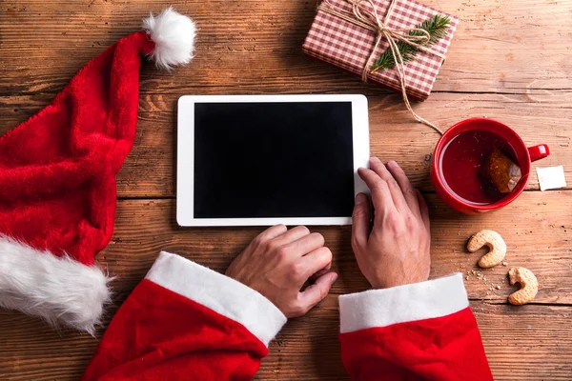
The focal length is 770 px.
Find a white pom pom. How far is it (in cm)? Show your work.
Location: (171, 38)
Endpoints: (165, 10), (176, 65)
Apparent size = √((176 - 165)² + (65 - 10)²) = 56 px
Real size ≈ 6.1 cm
Distance from the camera = focal length · real size / apparent size = 770 · 6.1 / 56 = 83.9 cm
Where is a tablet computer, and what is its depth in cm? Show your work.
Location: (270, 158)
Endpoints: (178, 168), (367, 150)
Apparent size = √((367 - 178)² + (168 - 150)²) = 190 px
Real size ≈ 20.5 cm
Distance from the camera = focal length · real size / apparent size = 770 · 20.5 / 190 = 83.1 cm
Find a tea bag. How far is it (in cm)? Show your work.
Location: (502, 171)
Endpoints: (493, 150), (511, 190)
Apparent size = √((511 - 493)² + (190 - 150)²) = 44 px
Real size ≈ 4.4 cm
Distance from the camera = focal length · real size / apparent size = 770 · 4.4 / 44 = 77.0 cm
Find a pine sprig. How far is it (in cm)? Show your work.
Location: (411, 51)
Endpoints: (372, 71), (450, 19)
Apparent size = √((450 - 372)² + (71 - 19)²) = 94 px
Real size ≈ 10.1 cm
Distance from the camera = focal length · real size / apparent size = 770 · 10.1 / 94 = 82.7 cm
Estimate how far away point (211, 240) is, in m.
0.83
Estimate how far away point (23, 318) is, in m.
0.82
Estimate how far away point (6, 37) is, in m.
0.86
